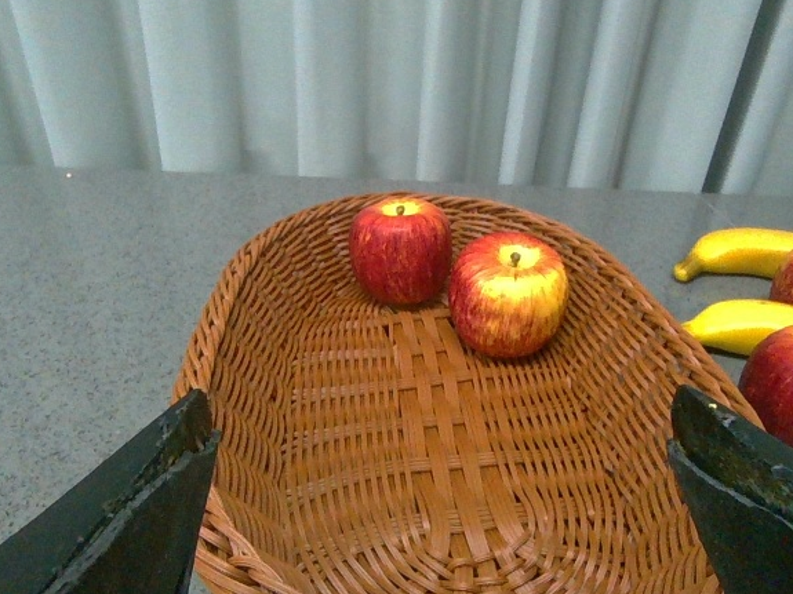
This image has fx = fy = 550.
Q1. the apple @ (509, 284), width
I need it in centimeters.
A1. 6.8 cm.

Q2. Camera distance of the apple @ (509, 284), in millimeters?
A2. 305 mm.

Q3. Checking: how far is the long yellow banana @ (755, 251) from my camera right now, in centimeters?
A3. 45.4 cm.

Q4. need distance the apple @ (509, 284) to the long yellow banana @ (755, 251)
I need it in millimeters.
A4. 283 mm.

